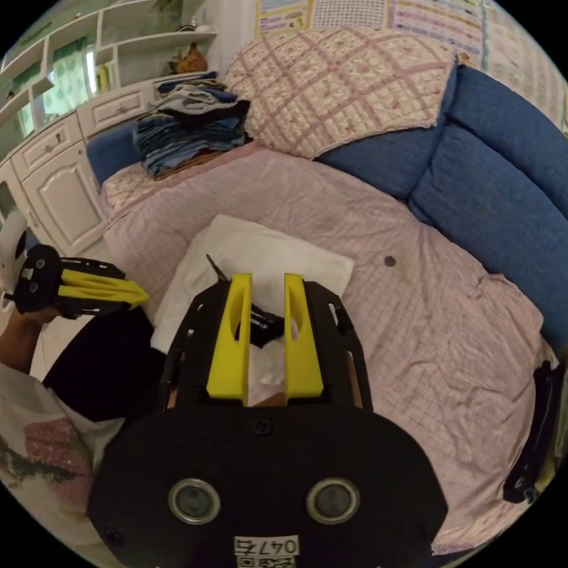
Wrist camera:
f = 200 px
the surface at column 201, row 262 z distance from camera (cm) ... 42
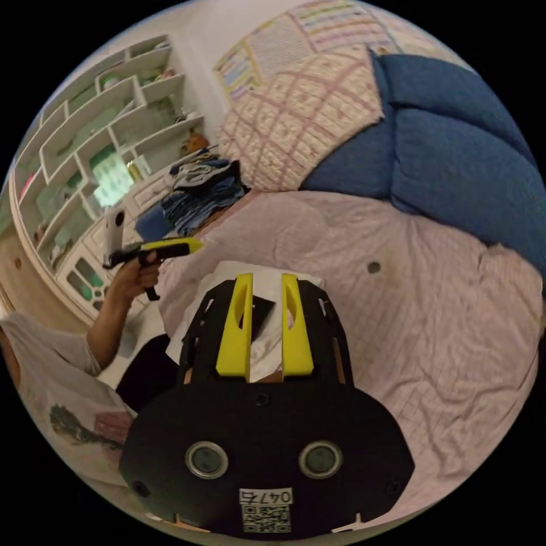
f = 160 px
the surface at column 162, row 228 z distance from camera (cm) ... 110
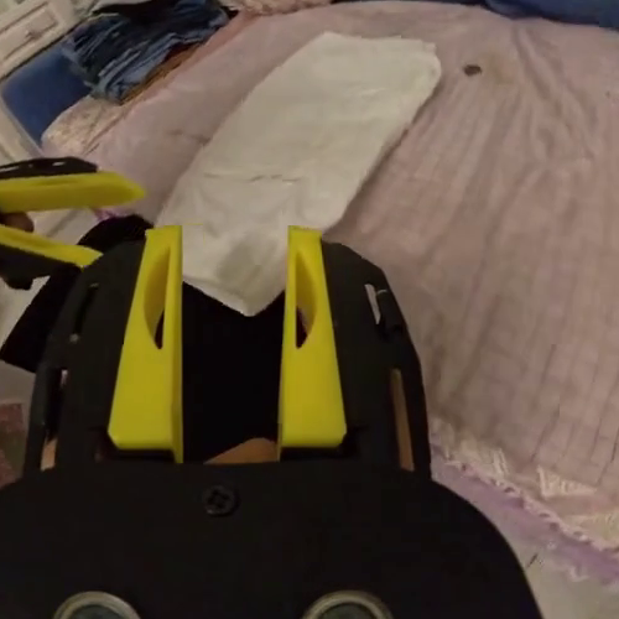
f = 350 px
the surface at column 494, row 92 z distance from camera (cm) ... 46
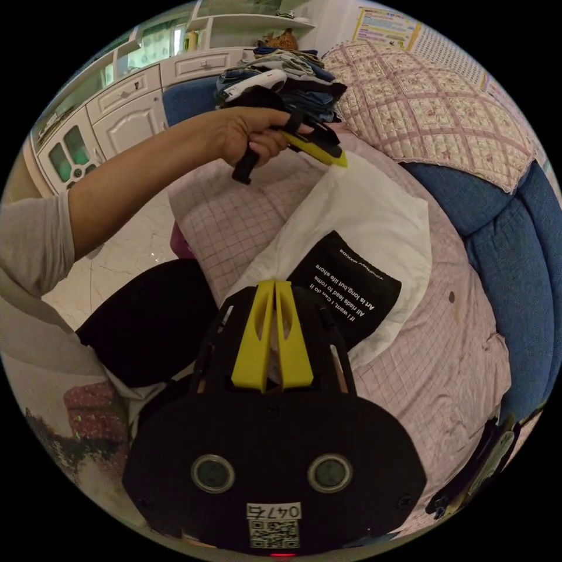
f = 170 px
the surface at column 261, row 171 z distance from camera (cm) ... 41
